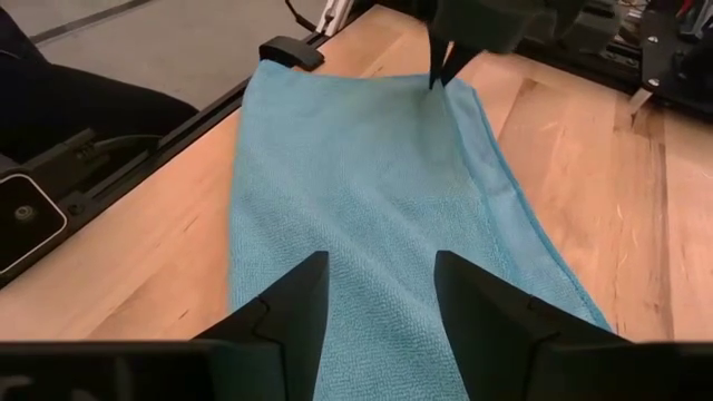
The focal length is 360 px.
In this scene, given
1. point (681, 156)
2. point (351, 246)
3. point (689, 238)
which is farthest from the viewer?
point (681, 156)

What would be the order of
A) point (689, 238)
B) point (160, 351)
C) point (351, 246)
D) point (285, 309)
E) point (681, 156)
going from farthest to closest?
1. point (681, 156)
2. point (689, 238)
3. point (351, 246)
4. point (285, 309)
5. point (160, 351)

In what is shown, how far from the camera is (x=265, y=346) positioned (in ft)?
0.17

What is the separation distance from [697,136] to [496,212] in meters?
0.26

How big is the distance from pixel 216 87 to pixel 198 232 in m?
1.58

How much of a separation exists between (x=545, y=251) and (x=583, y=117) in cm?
18.1

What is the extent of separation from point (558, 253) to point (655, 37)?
1.150ft

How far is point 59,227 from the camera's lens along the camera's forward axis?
0.646ft

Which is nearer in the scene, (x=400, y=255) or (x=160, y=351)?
(x=160, y=351)

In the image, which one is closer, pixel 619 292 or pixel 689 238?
pixel 619 292

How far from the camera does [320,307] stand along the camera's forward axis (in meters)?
0.09

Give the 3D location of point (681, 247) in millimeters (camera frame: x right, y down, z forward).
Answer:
(235, 32, 255)

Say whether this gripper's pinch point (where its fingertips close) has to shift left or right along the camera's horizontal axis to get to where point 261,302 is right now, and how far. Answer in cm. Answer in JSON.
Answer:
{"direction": "left", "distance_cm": 2.9}

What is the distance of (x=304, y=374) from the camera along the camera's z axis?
0.242ft

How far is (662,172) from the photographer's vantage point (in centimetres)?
30.5

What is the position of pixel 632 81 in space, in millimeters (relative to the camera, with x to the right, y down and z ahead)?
(288, -126, 368)

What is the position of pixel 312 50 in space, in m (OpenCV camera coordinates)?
(-0.041, -0.149, 0.351)

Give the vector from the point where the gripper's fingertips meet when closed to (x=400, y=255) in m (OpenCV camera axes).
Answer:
(0.018, 0.014, 0.113)

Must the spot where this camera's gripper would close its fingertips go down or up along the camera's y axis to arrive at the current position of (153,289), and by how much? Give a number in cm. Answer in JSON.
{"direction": "down", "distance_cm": 2.9}

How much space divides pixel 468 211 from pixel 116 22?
229.2 centimetres

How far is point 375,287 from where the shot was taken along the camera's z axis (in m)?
0.21

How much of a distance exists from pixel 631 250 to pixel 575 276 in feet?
0.20

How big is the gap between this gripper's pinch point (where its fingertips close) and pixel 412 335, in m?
0.10

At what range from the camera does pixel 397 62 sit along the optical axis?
1.196 ft

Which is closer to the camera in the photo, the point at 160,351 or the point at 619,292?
the point at 160,351

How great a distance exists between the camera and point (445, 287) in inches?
3.80

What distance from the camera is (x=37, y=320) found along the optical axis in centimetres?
17.9
